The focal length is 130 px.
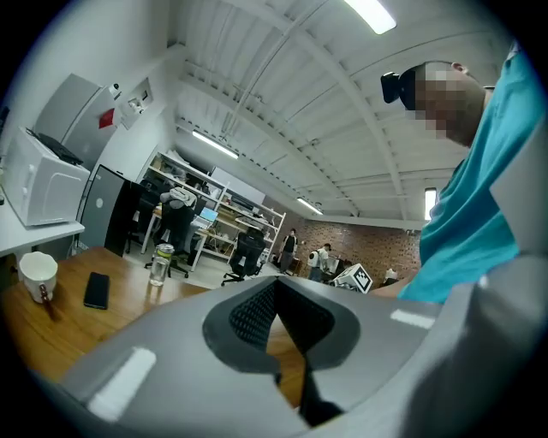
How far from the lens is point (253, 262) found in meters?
1.936
